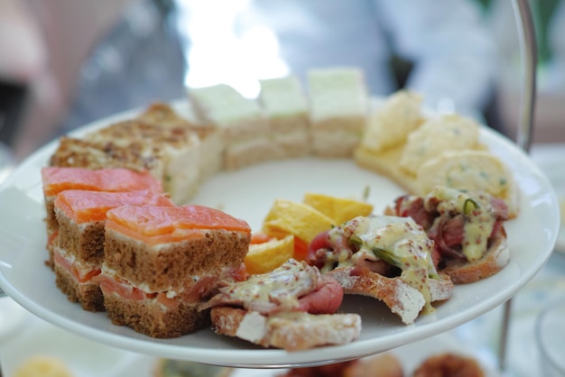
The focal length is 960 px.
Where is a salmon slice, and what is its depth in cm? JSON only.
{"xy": [171, 221], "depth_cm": 37.4}
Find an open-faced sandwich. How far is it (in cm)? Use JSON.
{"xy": [284, 309], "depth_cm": 36.5}
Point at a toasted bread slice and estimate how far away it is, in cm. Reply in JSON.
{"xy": [286, 328], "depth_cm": 35.6}
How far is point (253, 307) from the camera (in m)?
0.368
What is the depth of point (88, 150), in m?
0.519
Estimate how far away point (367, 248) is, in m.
0.396
